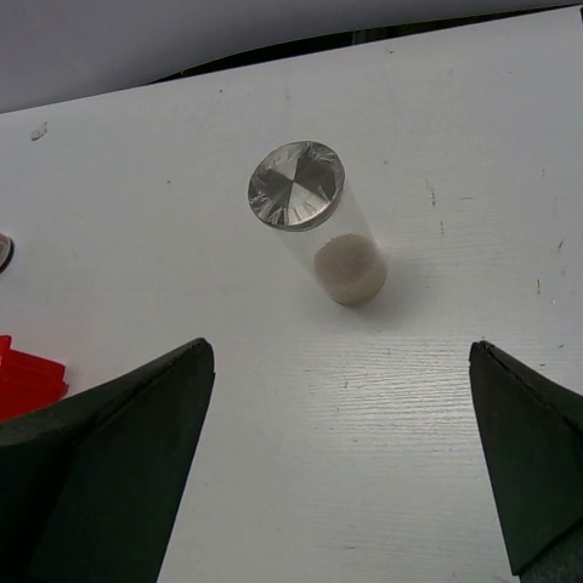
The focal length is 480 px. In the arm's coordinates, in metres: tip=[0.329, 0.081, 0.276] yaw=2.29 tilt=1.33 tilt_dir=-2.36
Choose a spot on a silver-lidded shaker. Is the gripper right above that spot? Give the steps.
Silver-lidded shaker: at (338, 249)
Going straight down, the gripper lands at: (438, 451)
Error right in the picture ≈ -0.054 m
Error up in the picture ≈ 0.135 m
Picture right, in the arm's axes = (cos(yaw), sin(yaw)) = (cos(2.29), sin(2.29)) = (-0.659, 0.752)
Picture up, in the arm's axes = (-sin(yaw), cos(yaw)) = (-0.752, -0.659)
Move = error right × picture right + error up × picture up = -0.054 × (-0.659, 0.752) + 0.135 × (-0.752, -0.659) = (-0.066, -0.130) m
Target = tip + move = (0.329, 0.081) + (-0.066, -0.130) = (0.263, -0.049) m
Length of the move = √((-0.066)² + (-0.130)²) = 0.146 m
Lined up (within 0.02 m)? 0.146 ≥ 0.02, so no
